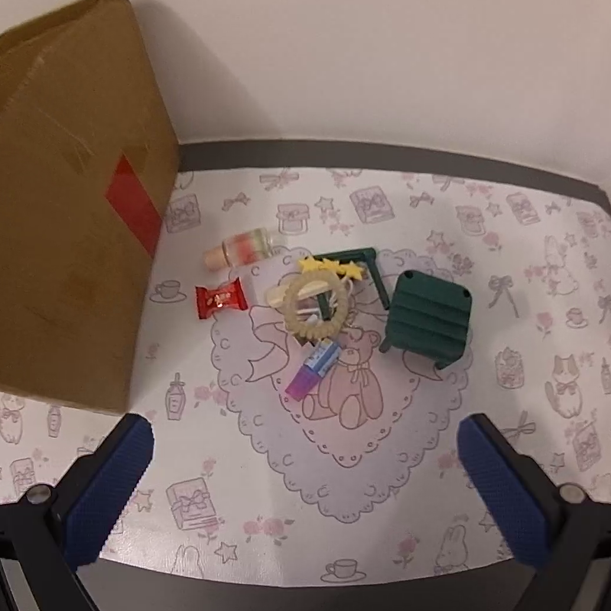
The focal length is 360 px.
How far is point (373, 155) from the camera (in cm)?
34.2
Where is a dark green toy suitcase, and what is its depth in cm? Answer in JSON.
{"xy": [428, 319], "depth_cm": 24.9}
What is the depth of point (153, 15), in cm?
20.7
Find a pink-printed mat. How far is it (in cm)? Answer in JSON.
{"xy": [564, 286], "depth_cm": 28.3}
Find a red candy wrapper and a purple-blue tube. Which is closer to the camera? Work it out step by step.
Red candy wrapper: at (222, 301), depth ≈ 29.3 cm
Purple-blue tube: at (312, 372), depth ≈ 26.4 cm
Comparison: 26.4 < 29.3
Closer to the camera: purple-blue tube
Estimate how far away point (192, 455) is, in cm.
26.3
